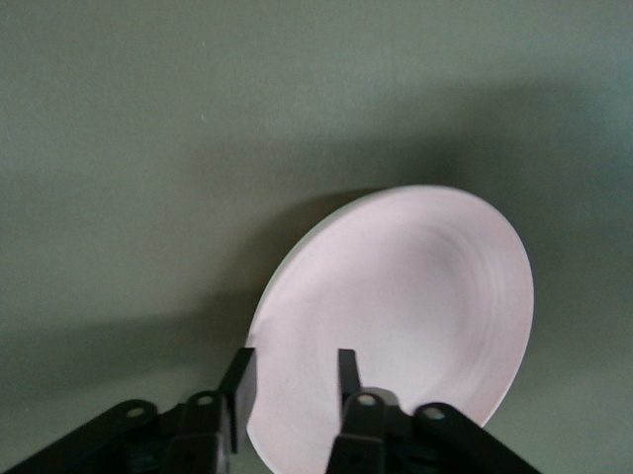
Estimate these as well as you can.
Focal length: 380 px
> What is the fingertip distance to the pale pink plate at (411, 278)? No need to be exact. Write numbers in words.
nine centimetres
